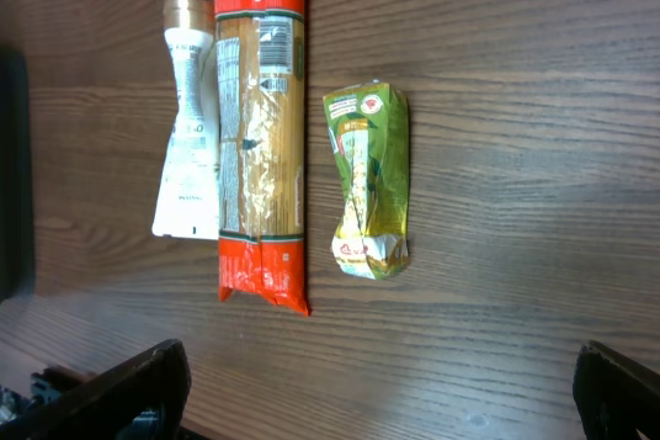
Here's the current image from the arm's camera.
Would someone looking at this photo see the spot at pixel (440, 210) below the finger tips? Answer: no
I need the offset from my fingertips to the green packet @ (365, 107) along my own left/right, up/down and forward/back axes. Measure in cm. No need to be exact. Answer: left: 1 cm / up: 2 cm / forward: 21 cm
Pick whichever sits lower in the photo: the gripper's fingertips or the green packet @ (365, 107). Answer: the gripper's fingertips
